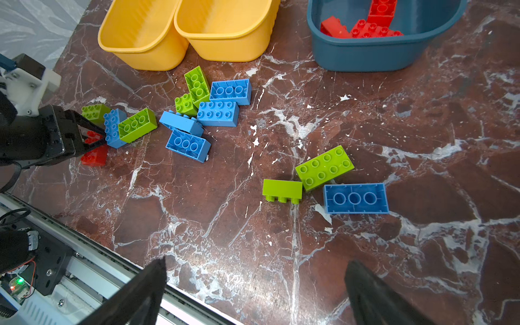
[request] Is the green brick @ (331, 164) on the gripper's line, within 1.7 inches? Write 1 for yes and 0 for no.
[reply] 0
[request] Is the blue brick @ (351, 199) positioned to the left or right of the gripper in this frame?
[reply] Right
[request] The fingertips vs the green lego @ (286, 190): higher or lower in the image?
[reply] Lower
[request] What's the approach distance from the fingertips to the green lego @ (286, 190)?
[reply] 4.8 inches
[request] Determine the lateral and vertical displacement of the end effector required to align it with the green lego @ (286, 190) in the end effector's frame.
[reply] 1.7 inches right, 1.6 inches down
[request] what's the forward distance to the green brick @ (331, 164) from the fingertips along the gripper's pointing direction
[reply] 5.6 inches
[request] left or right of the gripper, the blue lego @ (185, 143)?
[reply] Left
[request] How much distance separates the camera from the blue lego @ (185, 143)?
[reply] 11.4 inches
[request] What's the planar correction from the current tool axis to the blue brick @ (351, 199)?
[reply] 4.7 inches right, 1.9 inches down
